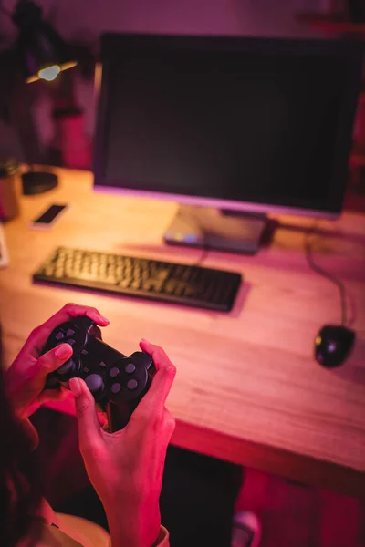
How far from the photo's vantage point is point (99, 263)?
3.44ft

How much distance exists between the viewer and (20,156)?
99.4 inches

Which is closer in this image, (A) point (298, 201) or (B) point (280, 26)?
(A) point (298, 201)

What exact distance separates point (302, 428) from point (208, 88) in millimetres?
715

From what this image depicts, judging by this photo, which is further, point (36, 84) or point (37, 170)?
point (36, 84)

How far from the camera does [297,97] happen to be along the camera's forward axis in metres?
0.99

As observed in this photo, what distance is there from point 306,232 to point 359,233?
4.9 inches

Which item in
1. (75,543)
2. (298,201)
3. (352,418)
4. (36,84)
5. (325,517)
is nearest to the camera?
(75,543)

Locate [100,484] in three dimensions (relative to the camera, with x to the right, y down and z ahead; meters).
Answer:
(-0.10, 0.26, 0.59)

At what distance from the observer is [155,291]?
3.21 ft

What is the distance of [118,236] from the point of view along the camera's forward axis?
120 cm

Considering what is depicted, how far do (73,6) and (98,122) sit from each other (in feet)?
4.26

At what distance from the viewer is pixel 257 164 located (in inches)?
41.5

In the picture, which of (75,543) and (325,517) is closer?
(75,543)

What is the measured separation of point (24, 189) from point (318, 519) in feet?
4.02

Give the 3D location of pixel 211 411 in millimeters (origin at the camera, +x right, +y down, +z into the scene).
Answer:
(45, 217, 770)

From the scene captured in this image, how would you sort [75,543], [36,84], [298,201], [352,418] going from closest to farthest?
[75,543] → [352,418] → [298,201] → [36,84]

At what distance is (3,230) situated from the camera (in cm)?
125

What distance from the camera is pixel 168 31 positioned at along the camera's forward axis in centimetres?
212

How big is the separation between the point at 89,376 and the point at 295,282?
1.73 feet

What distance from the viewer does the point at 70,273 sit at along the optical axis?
3.39 ft

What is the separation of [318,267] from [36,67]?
826 mm

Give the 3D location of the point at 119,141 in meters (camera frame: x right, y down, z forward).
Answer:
(-0.15, -0.31, 1.14)
